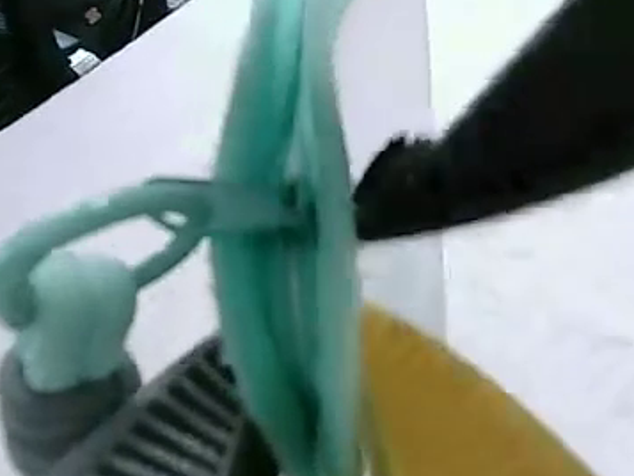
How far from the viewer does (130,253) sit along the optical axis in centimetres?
42.4

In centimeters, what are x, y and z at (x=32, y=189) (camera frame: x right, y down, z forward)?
(-16.9, -3.0, 49.1)

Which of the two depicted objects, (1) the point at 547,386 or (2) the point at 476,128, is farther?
(1) the point at 547,386

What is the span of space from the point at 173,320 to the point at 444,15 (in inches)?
10.45

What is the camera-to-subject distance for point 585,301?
0.323 metres

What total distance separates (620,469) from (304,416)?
0.646 feet

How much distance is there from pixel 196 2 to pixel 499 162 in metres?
0.557

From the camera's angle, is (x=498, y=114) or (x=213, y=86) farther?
(x=213, y=86)

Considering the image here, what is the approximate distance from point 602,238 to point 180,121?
0.270 m

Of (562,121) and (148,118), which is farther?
(148,118)

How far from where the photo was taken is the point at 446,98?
0.442 metres

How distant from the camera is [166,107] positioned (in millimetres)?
514

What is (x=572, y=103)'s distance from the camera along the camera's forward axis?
8.6cm

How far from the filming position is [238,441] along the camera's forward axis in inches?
4.18

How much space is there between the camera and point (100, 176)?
0.479 meters

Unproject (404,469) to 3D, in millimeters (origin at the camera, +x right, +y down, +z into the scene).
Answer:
(11, 29, 104)

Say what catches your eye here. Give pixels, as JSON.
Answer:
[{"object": "teal-edged pouch", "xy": [302, 183]}]

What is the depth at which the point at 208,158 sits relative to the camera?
1.522ft
